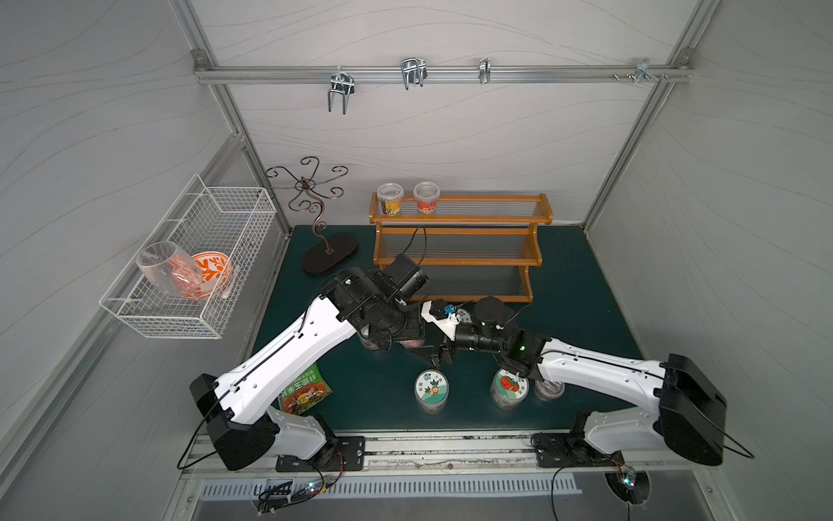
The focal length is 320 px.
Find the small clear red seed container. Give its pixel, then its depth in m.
(427, 193), 0.835 m
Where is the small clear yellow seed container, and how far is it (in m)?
(390, 195), 0.824 m
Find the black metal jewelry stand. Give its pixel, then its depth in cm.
(317, 260), 113.0 cm
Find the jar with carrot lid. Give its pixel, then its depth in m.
(431, 386), 0.774 m
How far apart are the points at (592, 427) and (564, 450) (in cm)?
17.0
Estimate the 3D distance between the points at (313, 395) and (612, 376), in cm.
67.6
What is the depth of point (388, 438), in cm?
78.6
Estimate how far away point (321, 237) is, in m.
1.086
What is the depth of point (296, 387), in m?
0.810
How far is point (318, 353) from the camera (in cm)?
43.7
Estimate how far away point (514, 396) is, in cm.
76.1
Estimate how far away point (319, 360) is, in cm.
45.3
